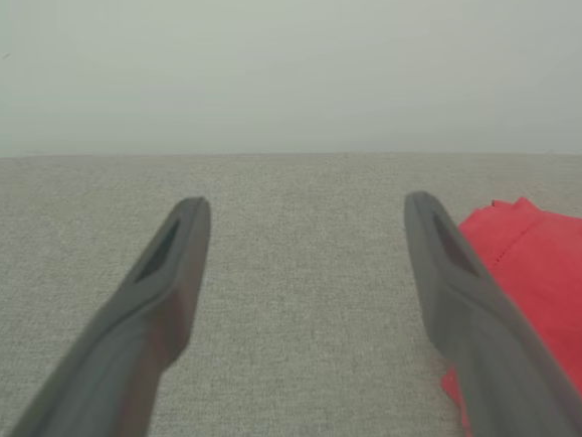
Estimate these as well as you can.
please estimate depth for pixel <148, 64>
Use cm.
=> I'd say 59.0 centimeters.
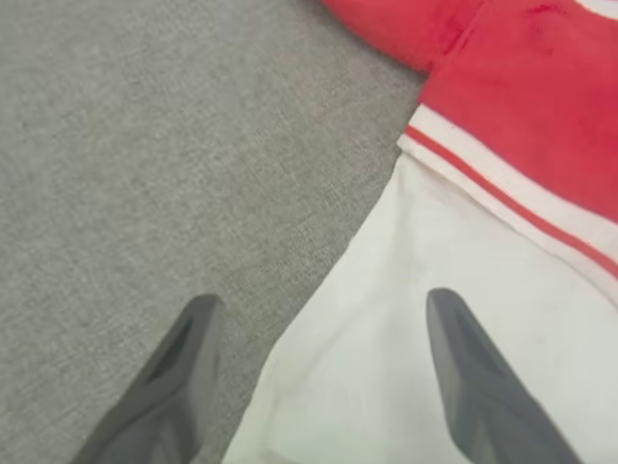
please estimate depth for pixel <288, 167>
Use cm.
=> I'd say 18.3 centimeters.
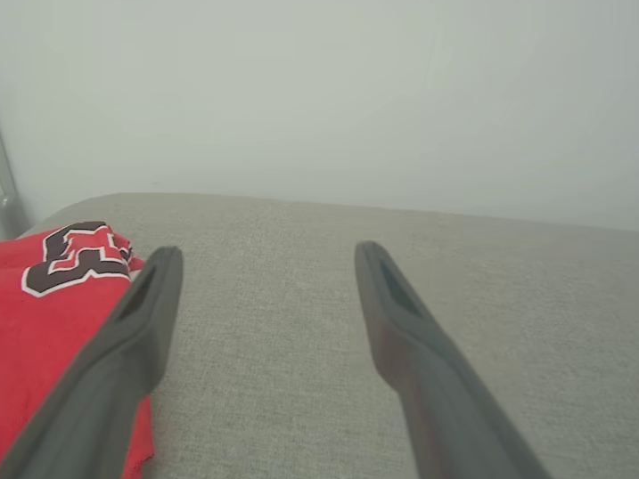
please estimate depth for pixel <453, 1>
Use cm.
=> I'd say 56.5 centimeters.
